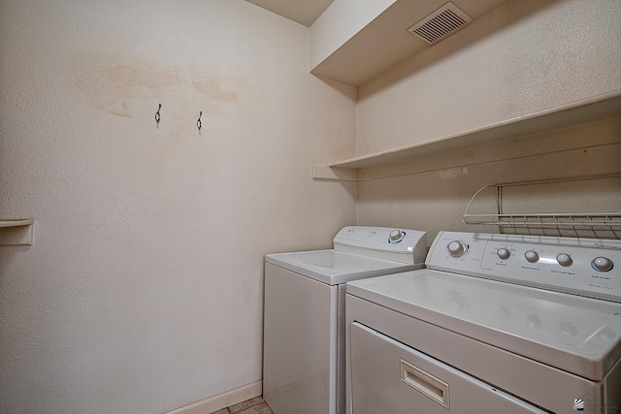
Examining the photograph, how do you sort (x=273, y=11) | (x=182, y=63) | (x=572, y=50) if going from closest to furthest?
(x=572, y=50) → (x=182, y=63) → (x=273, y=11)

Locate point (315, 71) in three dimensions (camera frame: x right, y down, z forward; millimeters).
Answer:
(37, -946, 1840)

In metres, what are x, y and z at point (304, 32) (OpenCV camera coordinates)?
(-0.04, -1.21, 1.83)

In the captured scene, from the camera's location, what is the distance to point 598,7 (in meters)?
1.00

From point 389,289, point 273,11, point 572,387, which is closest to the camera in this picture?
point 572,387

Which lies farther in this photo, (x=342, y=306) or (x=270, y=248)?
(x=270, y=248)

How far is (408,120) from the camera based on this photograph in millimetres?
1677

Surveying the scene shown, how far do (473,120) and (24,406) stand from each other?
2358mm

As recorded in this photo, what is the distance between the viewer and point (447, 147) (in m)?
1.37

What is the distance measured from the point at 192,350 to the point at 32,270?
0.77 metres

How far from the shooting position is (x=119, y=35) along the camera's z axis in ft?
4.11

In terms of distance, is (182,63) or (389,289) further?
(182,63)

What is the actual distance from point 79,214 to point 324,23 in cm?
172

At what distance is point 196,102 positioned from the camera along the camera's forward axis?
1425mm

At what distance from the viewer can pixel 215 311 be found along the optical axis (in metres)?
1.45

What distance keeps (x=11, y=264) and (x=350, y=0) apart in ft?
6.65

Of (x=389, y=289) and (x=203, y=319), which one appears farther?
(x=203, y=319)

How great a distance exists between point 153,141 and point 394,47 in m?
1.45

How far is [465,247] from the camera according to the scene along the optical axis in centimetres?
117

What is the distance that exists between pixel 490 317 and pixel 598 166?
2.77ft

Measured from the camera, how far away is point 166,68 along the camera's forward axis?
135 centimetres

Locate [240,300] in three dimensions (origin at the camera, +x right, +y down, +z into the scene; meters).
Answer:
(-0.40, 0.54, 1.52)

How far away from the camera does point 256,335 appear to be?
1.56m
